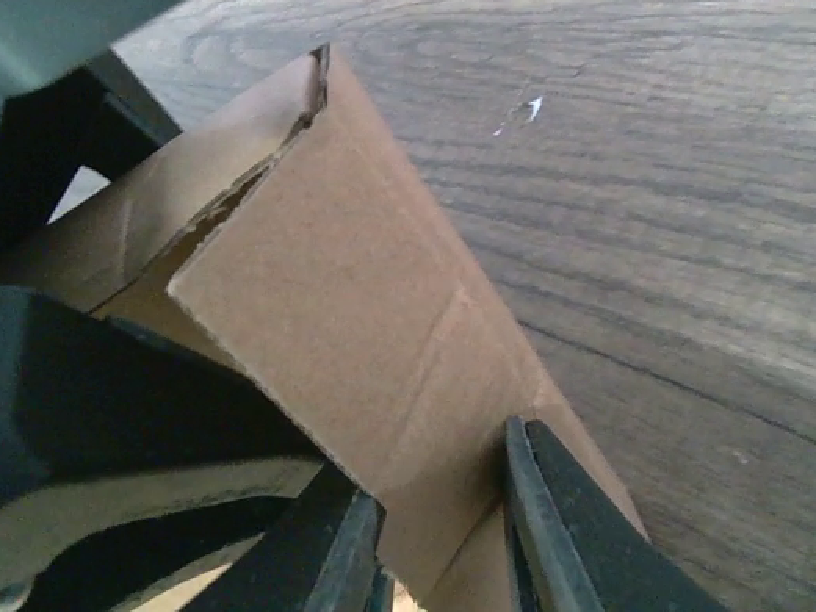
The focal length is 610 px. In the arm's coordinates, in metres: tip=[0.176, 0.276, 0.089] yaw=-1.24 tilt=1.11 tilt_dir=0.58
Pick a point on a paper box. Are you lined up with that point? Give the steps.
Paper box: at (278, 240)
Where the gripper would land, going straight down: (450, 459)
Error right in the image: about 0.004 m
Error up in the image: about 0.010 m
Image right, in the arm's axes = (cos(yaw), sin(yaw)) = (cos(-1.24), sin(-1.24)) = (0.325, -0.946)
Image up, in the arm's axes = (-sin(yaw), cos(yaw)) = (0.946, 0.325)
Move = error right * image right + error up * image up = 0.004 * (0.325, -0.946) + 0.010 * (0.946, 0.325) = (0.011, -0.001) m
New position = tip + move = (0.176, 0.276) + (0.011, -0.001) = (0.187, 0.275) m
Length of the move = sqrt(0.011^2 + (-0.001)^2) = 0.011 m
Lined up (within 0.02 m)? 0.011 < 0.02, so yes
